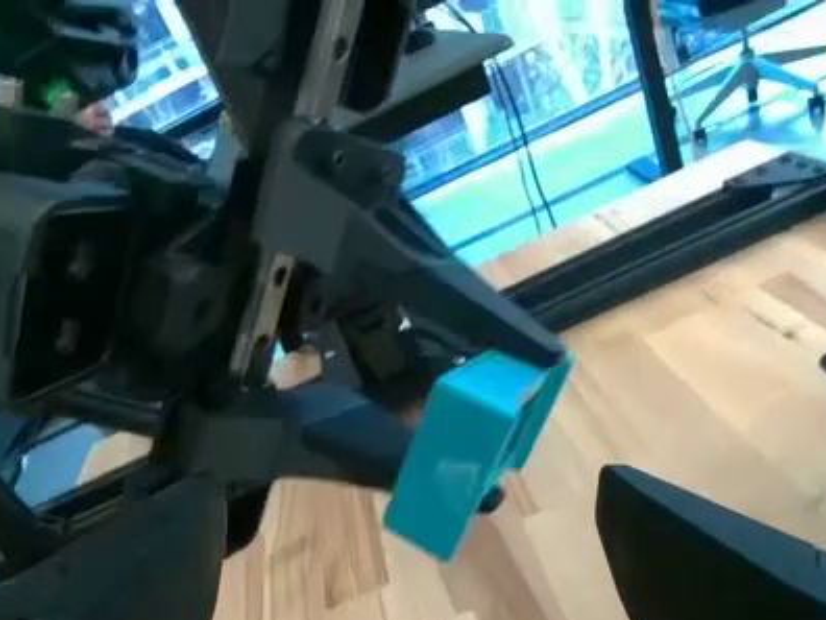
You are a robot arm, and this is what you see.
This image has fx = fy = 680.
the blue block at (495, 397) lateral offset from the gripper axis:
1.4 cm to the right
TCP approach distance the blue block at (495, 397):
2.0 cm
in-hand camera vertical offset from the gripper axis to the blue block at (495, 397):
0.8 cm up
